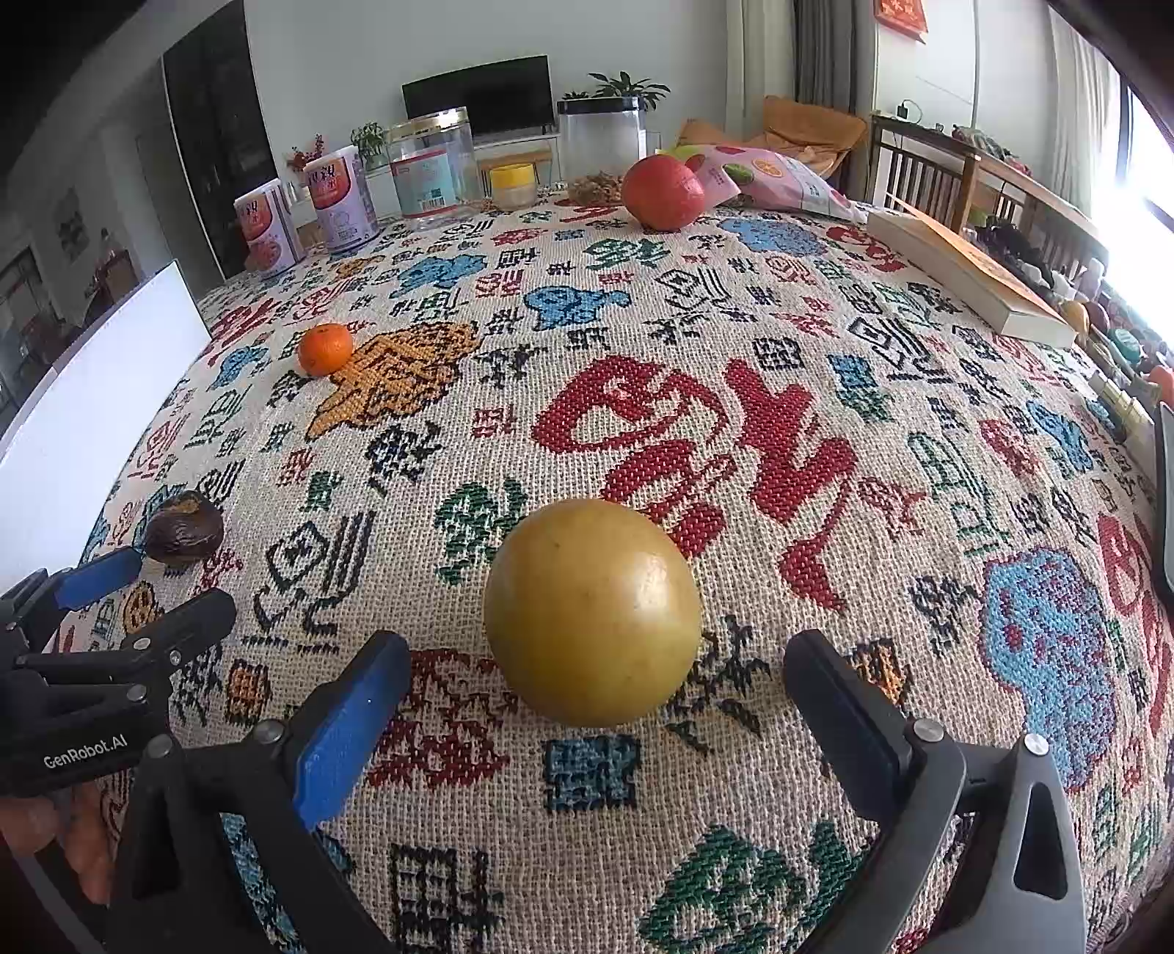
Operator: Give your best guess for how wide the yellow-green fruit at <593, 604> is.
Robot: 4.3 centimeters
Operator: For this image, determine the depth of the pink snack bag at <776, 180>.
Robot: 32.3 centimeters
